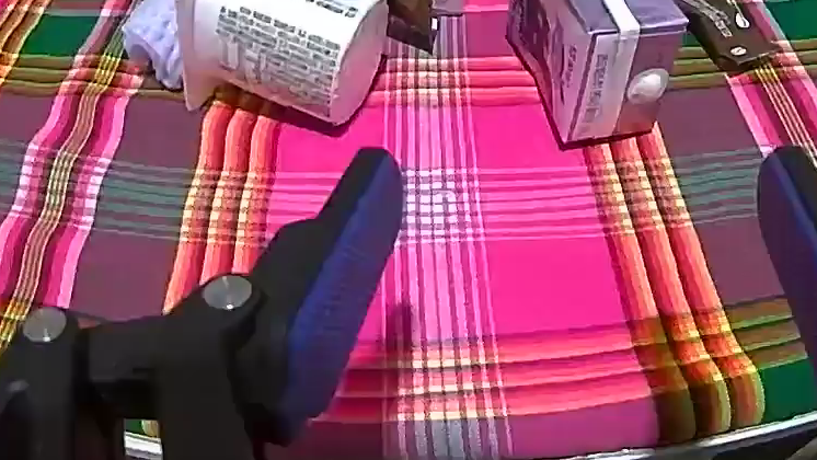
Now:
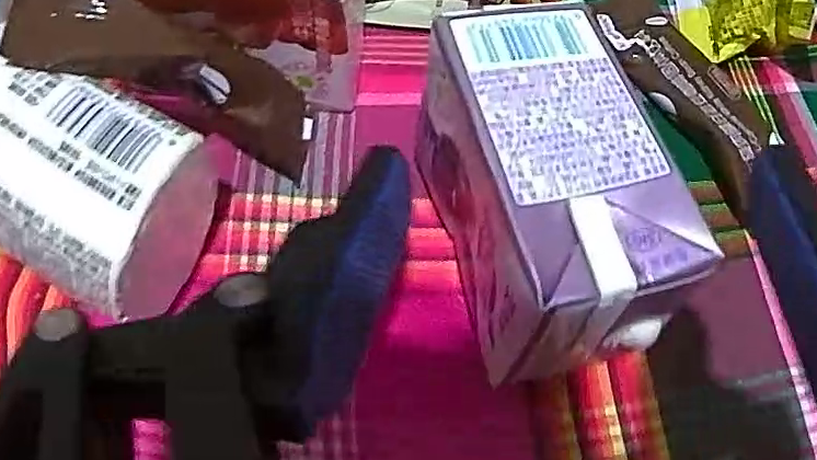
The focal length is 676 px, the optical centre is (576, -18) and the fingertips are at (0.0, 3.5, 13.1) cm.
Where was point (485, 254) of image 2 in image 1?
[554, 44]
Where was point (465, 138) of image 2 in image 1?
out of view
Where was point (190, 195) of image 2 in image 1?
[372, 40]
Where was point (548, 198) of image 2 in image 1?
out of view
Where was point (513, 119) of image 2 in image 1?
out of view
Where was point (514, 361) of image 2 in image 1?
[574, 110]
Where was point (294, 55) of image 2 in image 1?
out of view
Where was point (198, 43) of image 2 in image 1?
out of view
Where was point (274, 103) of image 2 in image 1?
out of view
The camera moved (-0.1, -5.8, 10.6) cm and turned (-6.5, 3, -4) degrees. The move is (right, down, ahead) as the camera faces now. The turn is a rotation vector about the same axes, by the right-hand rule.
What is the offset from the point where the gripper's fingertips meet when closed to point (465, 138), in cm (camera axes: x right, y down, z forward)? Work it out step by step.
In image 1: out of view, so can't triangulate
Depth ≈ 11.7 cm
Right of the camera = (x - centre x) · depth / focal length = (465 - 576) · 11.7 / 676 = -1.9 cm
Down from the camera = (y - centre y) · depth / focal length = (138 - (-18)) · 11.7 / 676 = 2.7 cm
From the fingertips = (right, down, depth) - fingertips = (-1.9, 2.7, 11.7) - (0.0, 3.5, 13.1) = (-1.9, -0.8, -1.4) cm
Between the fingers? maybe
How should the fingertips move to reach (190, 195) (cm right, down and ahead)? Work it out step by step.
In image 1: (372, 40)
Lens distortion: too large to triangulate
Depth ≈ 11.8 cm
Right of the camera ≈ -8.0 cm
Down from the camera ≈ 4.4 cm
From the fingertips = (right, down, depth) - fingertips = (-8.0, 4.4, 11.8) - (0.0, 3.5, 13.1) = (-8.0, 0.9, -1.3) cm
Between the fingers? no
